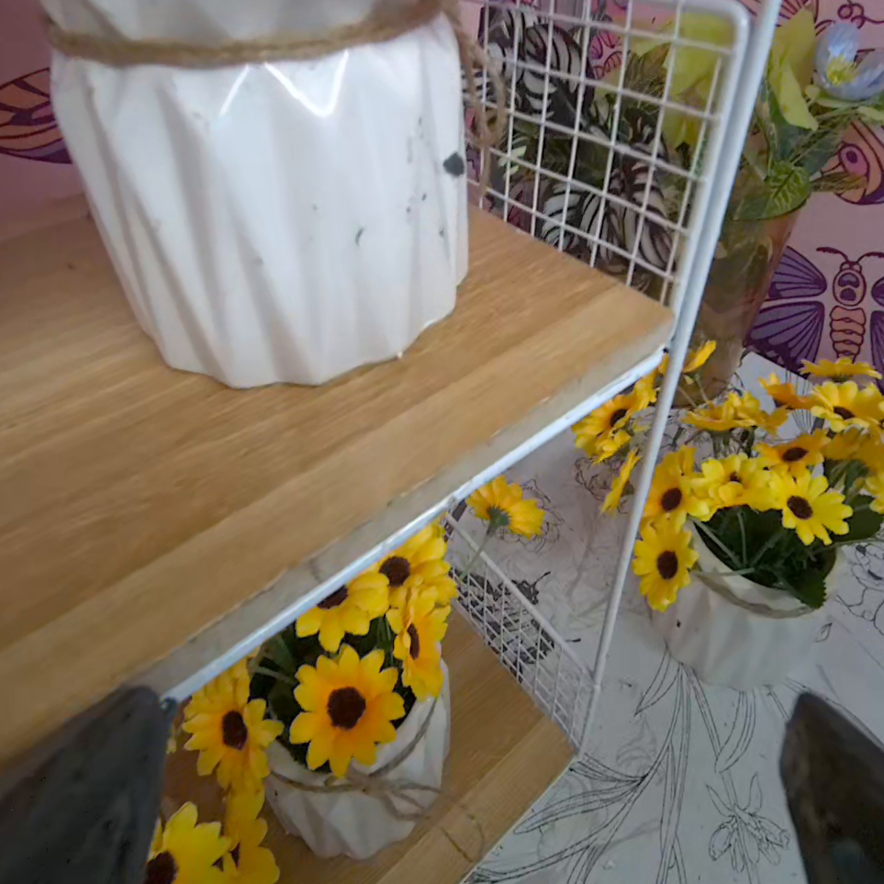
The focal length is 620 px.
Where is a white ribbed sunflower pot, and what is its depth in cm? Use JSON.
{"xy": [274, 183], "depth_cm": 11.5}
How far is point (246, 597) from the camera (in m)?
0.106
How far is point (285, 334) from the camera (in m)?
0.134
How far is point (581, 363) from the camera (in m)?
0.153
